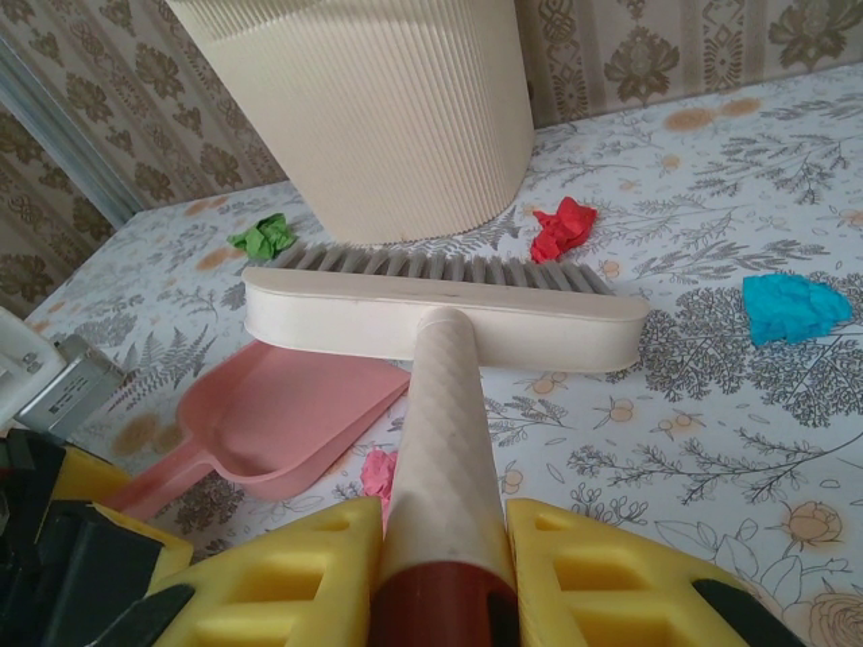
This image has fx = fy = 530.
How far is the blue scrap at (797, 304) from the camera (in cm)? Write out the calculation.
Actual span ≈ 3.4 cm
Endpoints: (796, 276), (799, 342)
Span in pixels = sqrt((799 - 796)^2 + (342 - 276)^2) = 66 px
Depth = focal length * actual span / span in pixels = 530 * 3.4 / 66 = 27.3 cm
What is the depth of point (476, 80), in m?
0.375
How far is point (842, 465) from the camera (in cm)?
22.4
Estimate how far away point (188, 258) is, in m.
0.616
